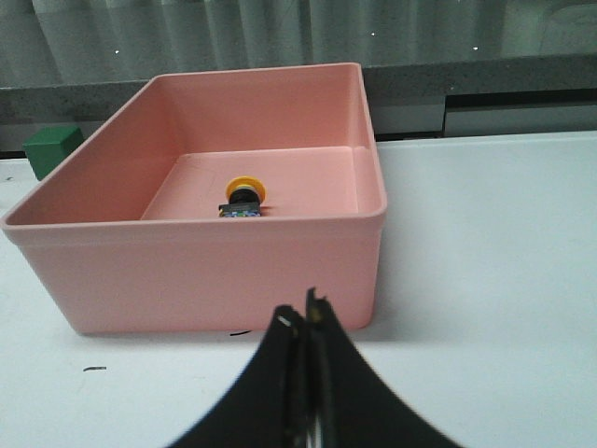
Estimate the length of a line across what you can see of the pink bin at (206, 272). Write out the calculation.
True size ≈ 23.8 cm
Edge pixels: (20, 201), (386, 196)
Apparent size = √((386 - 20)² + (201 - 196)²) = 366 px
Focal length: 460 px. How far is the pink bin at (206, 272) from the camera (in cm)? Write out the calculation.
Depth = focal length × true size / apparent size = 460 × 23.8 / 366 = 29.9 cm
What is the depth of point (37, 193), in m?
0.320
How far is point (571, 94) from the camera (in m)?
0.553
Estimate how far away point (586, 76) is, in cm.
52.1
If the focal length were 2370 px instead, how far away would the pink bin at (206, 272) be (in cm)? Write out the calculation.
Depth = focal length × true size / apparent size = 2370 × 23.8 / 366 = 154.1 cm
